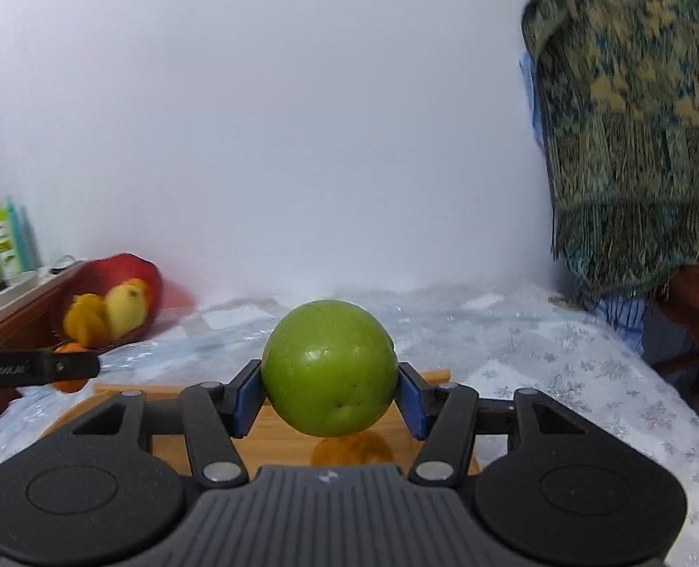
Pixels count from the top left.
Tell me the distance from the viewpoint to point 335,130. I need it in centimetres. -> 55.2
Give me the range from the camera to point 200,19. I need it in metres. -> 0.474
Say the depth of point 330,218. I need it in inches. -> 23.8
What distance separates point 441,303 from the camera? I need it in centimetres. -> 50.9
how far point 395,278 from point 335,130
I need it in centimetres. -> 27.4
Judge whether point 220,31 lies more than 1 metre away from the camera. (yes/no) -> no
